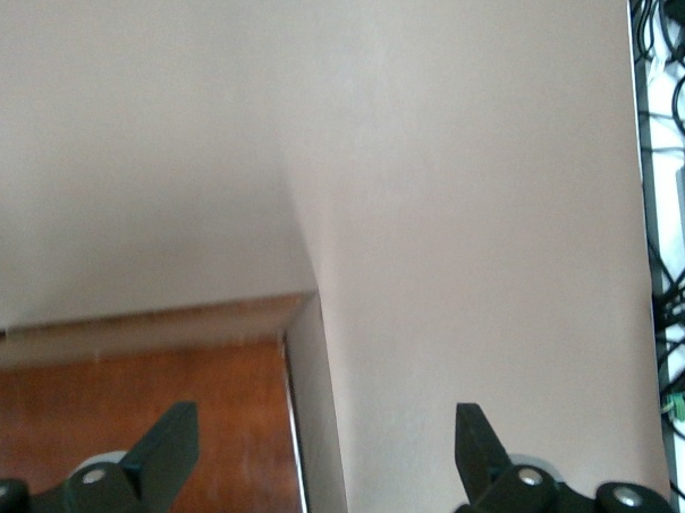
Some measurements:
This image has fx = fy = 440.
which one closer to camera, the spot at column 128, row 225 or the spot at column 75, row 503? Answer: The spot at column 75, row 503
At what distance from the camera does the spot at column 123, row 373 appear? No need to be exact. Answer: Approx. 263 millimeters
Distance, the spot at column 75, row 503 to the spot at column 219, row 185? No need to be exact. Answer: Approx. 402 millimeters
